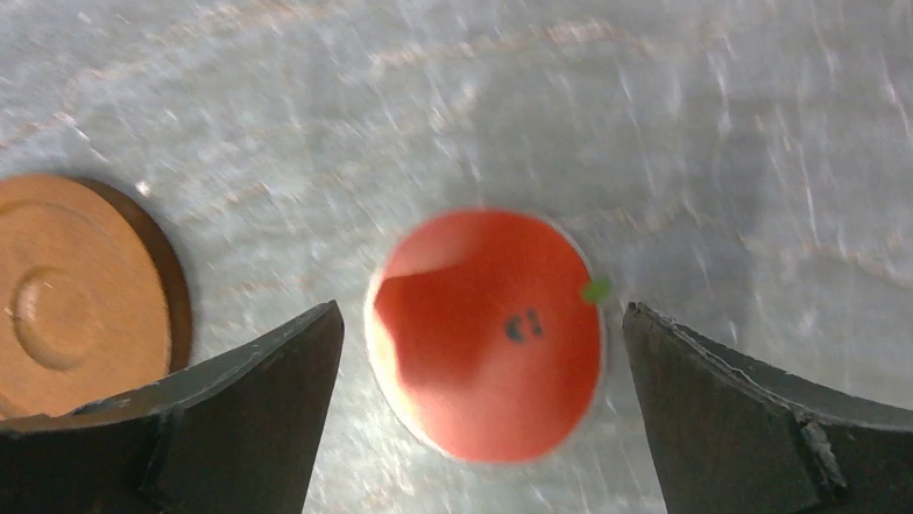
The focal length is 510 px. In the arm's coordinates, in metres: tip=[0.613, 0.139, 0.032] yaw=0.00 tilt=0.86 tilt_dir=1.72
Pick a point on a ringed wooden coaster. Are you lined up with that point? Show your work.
Ringed wooden coaster: pixel (92, 323)
Where the gripper would land if lowered vertically: (486, 308)
Offset right in the image ≈ -0.154 m
Offset up in the image ≈ -0.010 m
Image right, in the arm's axes = (cos(yaw), sin(yaw)) = (cos(0.00), sin(0.00)) = (1.000, 0.000)
Image up, in the arm's axes = (-sin(yaw), cos(yaw)) = (0.000, 1.000)
Move = offset right × image right + offset up × image up = -0.154 × (1.000, 0.000) + (-0.010) × (0.000, 1.000) = (-0.154, -0.010) m
New position = tip + move = (0.613, 0.139) + (-0.154, -0.010) = (0.459, 0.129) m
Distance to move = √((-0.154)² + (-0.010)²) = 0.154 m
Lined up (within 0.02 m)? 0.154 ≥ 0.02, so no
